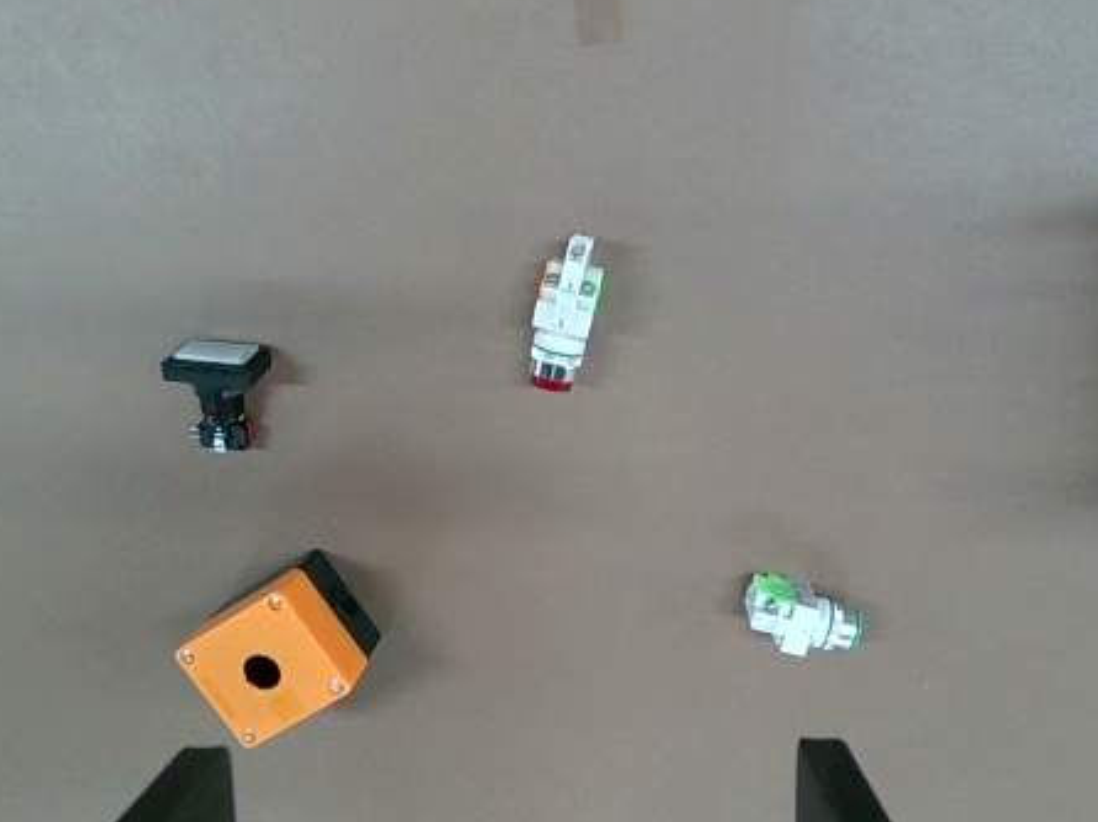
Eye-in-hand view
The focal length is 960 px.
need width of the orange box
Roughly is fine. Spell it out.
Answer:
Ten centimetres
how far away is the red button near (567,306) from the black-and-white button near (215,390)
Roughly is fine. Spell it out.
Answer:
Twenty centimetres
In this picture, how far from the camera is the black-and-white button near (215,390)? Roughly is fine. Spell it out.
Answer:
Fifty-two centimetres
